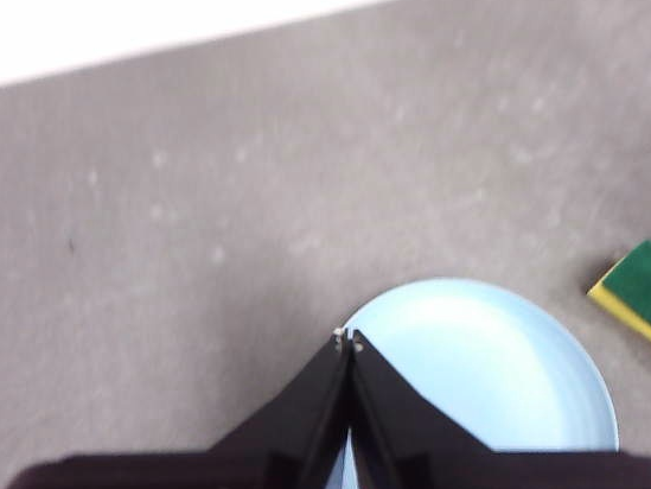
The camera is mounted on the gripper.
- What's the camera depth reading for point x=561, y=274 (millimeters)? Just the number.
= 462
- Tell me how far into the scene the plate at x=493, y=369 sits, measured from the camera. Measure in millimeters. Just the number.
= 402
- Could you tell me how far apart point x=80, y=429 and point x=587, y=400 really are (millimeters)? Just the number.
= 359
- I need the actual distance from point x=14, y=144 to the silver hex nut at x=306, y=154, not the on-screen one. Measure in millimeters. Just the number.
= Not found
